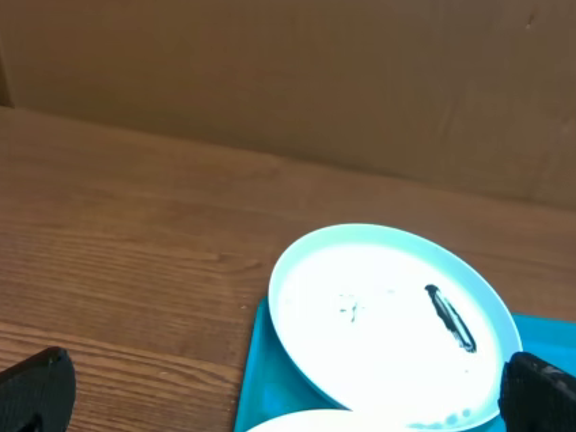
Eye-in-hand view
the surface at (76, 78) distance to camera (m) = 0.591
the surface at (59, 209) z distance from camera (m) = 0.421
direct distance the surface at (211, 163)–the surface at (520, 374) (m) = 0.502
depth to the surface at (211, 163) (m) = 0.559
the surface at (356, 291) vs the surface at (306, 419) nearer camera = surface at (306, 419)
